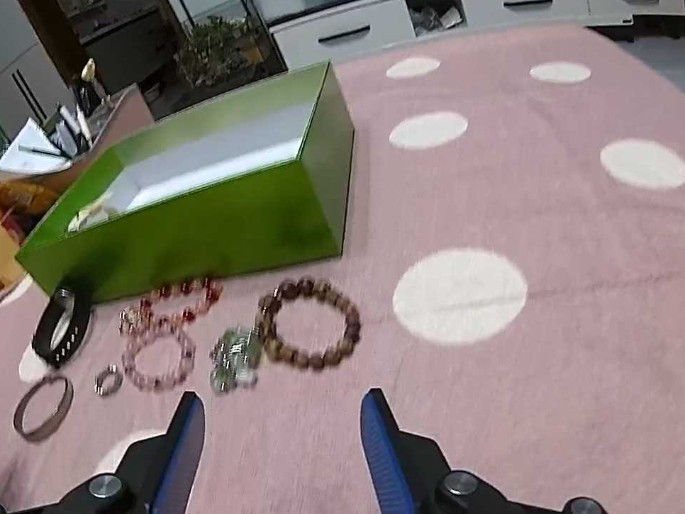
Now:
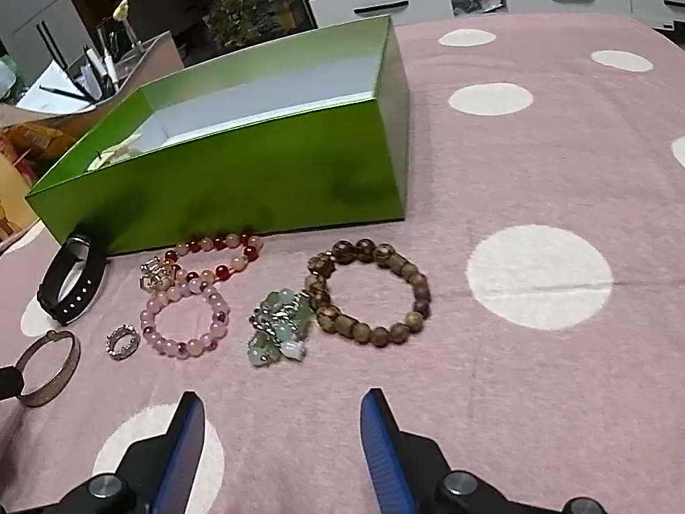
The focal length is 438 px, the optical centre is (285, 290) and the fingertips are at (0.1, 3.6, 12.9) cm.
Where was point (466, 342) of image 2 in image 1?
[390, 359]
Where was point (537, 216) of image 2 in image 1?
[461, 240]
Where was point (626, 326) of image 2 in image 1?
[537, 333]
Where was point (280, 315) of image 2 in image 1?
[235, 349]
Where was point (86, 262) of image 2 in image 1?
[73, 312]
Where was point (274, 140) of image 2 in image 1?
[226, 197]
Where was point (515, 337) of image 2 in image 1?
[433, 352]
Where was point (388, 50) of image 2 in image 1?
[323, 101]
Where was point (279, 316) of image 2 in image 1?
[234, 350]
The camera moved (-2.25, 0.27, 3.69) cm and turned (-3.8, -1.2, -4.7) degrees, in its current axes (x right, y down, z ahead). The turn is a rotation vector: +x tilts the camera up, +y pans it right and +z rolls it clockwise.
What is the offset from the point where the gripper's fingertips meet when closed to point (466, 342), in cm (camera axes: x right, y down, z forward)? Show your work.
Match in image 1: (390, 359)
Lens distortion: too large to triangulate
Depth ≈ 16.9 cm
Right of the camera ≈ 7.5 cm
Down from the camera ≈ 2.1 cm
From the fingertips = (right, down, depth) - fingertips = (7.5, 2.1, 16.9) - (0.1, 3.6, 12.9) = (7.4, -1.5, 4.0) cm
Is that point where the fingertips would close? no
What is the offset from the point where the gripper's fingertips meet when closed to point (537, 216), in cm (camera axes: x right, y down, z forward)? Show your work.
Match in image 1: (461, 240)
Lens distortion: too large to triangulate
Depth ≈ 20.2 cm
Right of the camera ≈ 13.4 cm
Down from the camera ≈ -3.9 cm
From the fingertips = (right, down, depth) - fingertips = (13.4, -3.9, 20.2) - (0.1, 3.6, 12.9) = (13.3, -7.5, 7.3) cm
Is that point where the fingertips would close? no
